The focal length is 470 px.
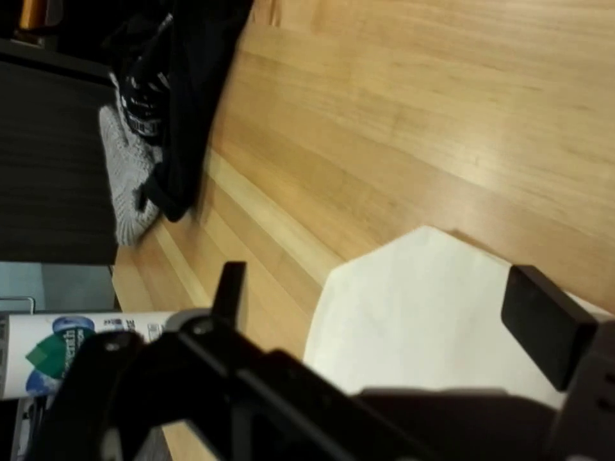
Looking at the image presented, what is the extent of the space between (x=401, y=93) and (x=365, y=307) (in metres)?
0.129

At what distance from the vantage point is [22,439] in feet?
11.288

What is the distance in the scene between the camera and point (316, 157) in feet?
1.109

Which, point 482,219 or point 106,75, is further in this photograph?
point 106,75

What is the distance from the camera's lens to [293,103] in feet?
1.209

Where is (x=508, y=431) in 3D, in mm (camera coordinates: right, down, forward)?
(36, 36, 85)

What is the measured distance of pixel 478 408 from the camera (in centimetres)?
9.2

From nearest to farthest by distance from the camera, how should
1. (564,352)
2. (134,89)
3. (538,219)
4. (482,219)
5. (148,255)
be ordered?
(564,352)
(538,219)
(482,219)
(134,89)
(148,255)

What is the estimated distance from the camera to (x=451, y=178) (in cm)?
24.3

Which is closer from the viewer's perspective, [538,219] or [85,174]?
[538,219]

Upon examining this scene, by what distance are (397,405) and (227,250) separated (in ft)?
1.207

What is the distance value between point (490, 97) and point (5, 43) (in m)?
0.872

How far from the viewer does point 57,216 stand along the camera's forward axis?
36.17 inches

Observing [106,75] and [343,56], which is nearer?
[343,56]

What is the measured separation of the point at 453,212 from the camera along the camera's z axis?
0.787 feet

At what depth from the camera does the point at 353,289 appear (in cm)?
29.8

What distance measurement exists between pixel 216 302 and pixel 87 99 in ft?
2.953

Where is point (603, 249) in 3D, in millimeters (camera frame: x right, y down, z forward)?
(113, 7, 184)

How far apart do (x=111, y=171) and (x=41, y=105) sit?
331mm

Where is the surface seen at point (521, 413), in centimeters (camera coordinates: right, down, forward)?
(4.0, 3.5, 9.0)

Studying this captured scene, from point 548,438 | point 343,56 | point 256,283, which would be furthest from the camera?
point 256,283

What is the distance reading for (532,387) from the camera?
20.3 centimetres

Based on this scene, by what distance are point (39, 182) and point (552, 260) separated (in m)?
0.926
